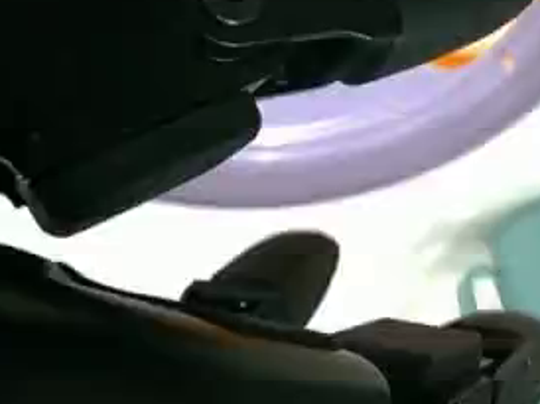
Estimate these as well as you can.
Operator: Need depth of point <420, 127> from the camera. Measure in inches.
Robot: 11.8 inches.
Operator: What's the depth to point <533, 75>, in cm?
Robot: 27.1 centimetres.
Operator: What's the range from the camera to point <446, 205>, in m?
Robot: 0.382 metres.
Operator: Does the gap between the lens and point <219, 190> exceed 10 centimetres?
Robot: Yes.
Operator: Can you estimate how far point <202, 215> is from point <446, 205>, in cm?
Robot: 12.2 centimetres.
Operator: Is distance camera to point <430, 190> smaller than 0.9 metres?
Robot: Yes.
